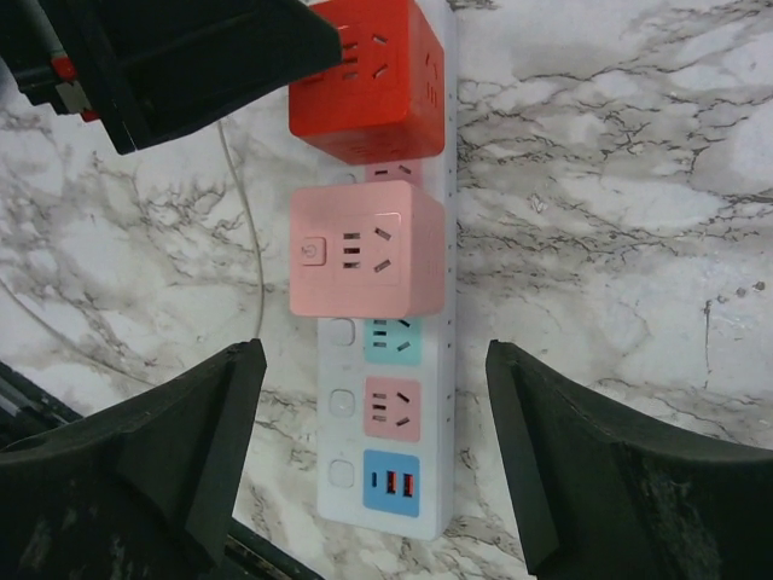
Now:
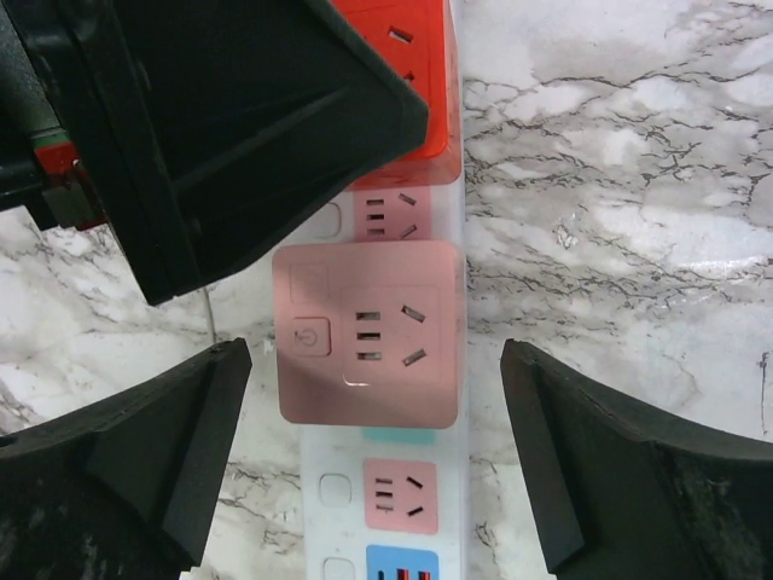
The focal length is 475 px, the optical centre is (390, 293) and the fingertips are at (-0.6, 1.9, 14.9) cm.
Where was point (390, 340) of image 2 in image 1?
[366, 253]
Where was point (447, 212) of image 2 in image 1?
[434, 177]
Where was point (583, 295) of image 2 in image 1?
[552, 251]
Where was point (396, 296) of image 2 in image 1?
[371, 221]
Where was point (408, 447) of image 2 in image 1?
[399, 368]
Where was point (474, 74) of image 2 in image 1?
[467, 75]
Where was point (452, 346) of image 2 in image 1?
[409, 258]
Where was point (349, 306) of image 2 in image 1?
[339, 229]
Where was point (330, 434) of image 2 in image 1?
[340, 355]
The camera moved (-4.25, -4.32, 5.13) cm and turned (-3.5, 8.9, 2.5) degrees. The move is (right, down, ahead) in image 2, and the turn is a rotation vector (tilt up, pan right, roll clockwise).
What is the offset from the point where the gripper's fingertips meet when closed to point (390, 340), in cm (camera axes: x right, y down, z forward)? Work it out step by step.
Match in image 1: (366, 253)
Lens distortion: small
With the camera's turn undone = (366, 253) rotated by (3.5, -8.9, -2.5) degrees = (288, 225)
Shift in y = 225 − 340 = -115 px
Pixels from centre = 225 − 293 = -68 px
Depth = (focal length × move down − pixels from centre × move ahead) ÷ shift = (475 × (-4.32) − (-68) × 5.13) ÷ (-115) = (-2052 − (-348.84)) ÷ (-115) = -1703.16 ÷ (-115) = 14.8 cm
Right of the camera = (x − centre x) × depth ÷ focal length = (390 − 390) × 14.8 ÷ 475 = 0.0 cm
Down from the camera = (y − centre y) × depth ÷ focal length = (340 − 293) × 14.8 ÷ 475 = 1.5 cm
Offset = (right, down, depth) − fingertips = (0.0, 1.5, 14.8) − (-0.6, 1.9, 14.9) = (0.6, -0.4, -0.1) cm
Between the fingers? yes
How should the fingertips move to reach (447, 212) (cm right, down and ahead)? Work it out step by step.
Match in image 1: (434, 177)
Lens distortion: small
With the camera's turn undone = (434, 177) rotated by (3.5, -8.9, -2.5) degrees = (354, 146)
Shift in x = 354 − 447 = -93 px
Pixels from centre = 354 − 390 = -36 px
Depth = (focal length × move right − pixels from centre × move ahead) ÷ shift = (475 × (-4.25) − (-36) × 5.13) ÷ (-93) = (-2018.75 − (-184.68)) ÷ (-93) = -1834.07 ÷ (-93) = 19.7 cm
Right of the camera = (x − centre x) × depth ÷ focal length = (447 − 390) × 19.7 ÷ 475 = 2.4 cm
Down from the camera = (y − centre y) × depth ÷ focal length = (212 − 293) × 19.7 ÷ 475 = -3.4 cm
Offset = (right, down, depth) − fingertips = (2.4, -3.4, 19.7) − (-0.6, 1.9, 14.9) = (3.0, -5.3, 4.8) cm
Between the fingers? no
